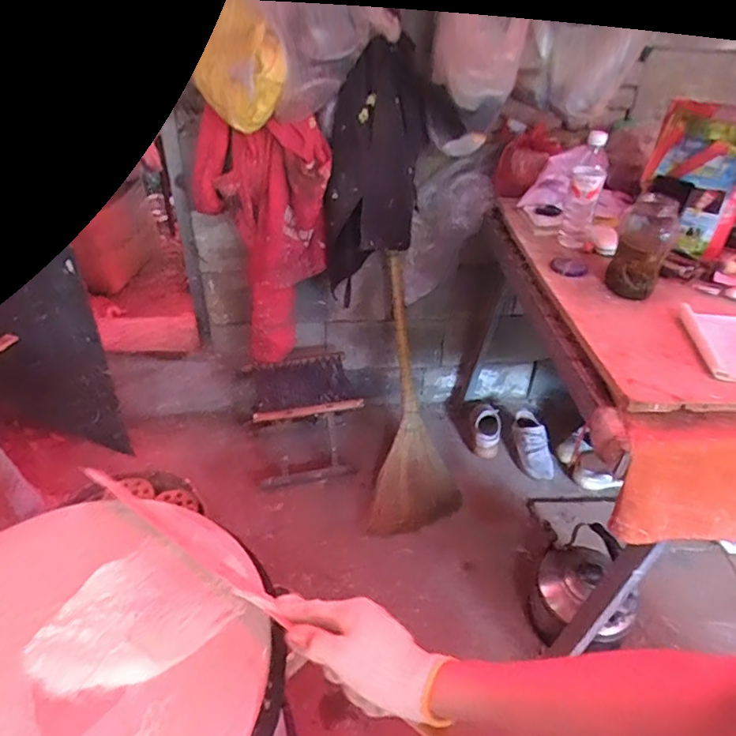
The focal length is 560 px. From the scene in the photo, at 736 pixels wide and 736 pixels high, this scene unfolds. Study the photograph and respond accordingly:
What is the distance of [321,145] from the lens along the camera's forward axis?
1.302 metres

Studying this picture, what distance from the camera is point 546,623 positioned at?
4.268 feet

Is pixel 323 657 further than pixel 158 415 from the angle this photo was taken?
No

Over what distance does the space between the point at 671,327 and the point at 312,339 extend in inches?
43.70

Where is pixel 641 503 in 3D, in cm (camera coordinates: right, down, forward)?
(40.1, 19.9, 81.4)

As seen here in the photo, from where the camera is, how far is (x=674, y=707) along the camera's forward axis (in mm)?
334

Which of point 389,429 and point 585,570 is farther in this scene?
point 389,429

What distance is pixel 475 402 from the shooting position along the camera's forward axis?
80.66 inches

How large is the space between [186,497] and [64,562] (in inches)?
21.49

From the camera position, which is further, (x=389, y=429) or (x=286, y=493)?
(x=389, y=429)

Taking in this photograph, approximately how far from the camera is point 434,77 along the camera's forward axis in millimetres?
1177

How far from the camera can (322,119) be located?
1.284m

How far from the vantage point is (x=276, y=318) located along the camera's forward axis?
1604 millimetres

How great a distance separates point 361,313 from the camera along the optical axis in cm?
182.7

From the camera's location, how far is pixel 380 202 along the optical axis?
1426 mm

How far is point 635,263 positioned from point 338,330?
3.209 ft

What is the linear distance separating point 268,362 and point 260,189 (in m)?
0.535

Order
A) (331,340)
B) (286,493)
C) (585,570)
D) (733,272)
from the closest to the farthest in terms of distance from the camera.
(733,272), (585,570), (286,493), (331,340)

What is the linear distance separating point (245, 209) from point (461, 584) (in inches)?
43.70

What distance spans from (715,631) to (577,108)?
4.297 feet

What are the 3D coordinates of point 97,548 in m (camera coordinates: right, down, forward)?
(-0.288, 0.192, 0.592)

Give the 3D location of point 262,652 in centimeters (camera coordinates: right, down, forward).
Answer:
(-9.7, 26.1, 50.9)

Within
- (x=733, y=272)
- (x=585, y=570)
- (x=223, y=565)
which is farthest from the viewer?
(x=585, y=570)
